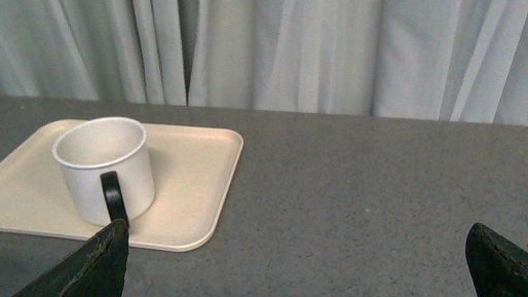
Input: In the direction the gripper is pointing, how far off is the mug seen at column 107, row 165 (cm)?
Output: 25.1 cm
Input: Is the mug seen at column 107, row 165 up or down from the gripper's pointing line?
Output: down
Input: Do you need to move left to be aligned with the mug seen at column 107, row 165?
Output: yes
